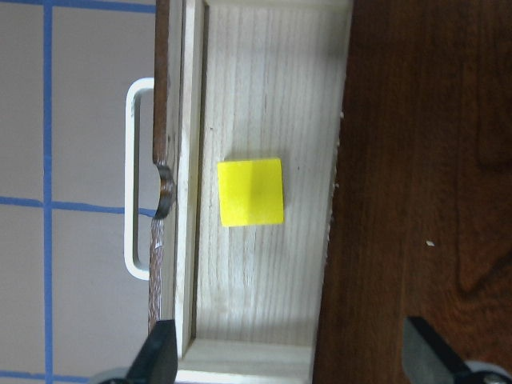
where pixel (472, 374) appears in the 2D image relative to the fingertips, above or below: Below.
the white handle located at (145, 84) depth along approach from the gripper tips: 6in.
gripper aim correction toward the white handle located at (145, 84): 4in to the left and 5in up.
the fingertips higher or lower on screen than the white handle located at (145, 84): Lower.
